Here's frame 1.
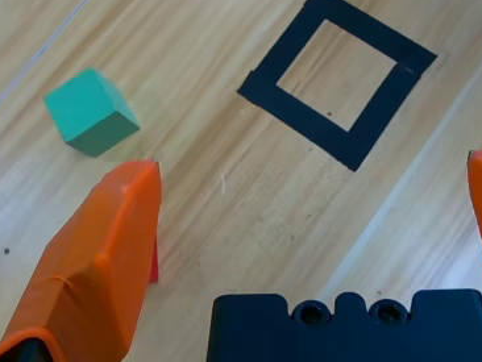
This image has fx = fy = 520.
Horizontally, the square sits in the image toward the right.
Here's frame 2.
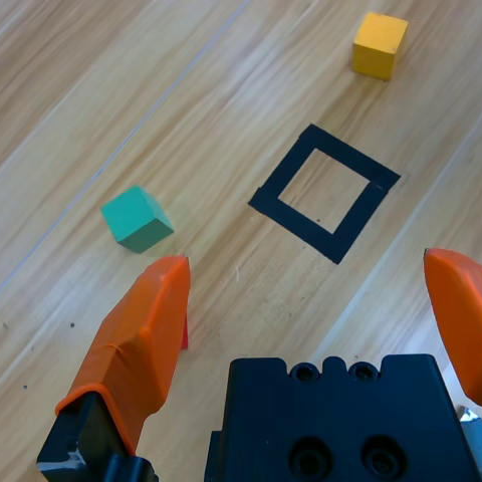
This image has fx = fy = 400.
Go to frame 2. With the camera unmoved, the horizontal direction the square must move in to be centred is left.
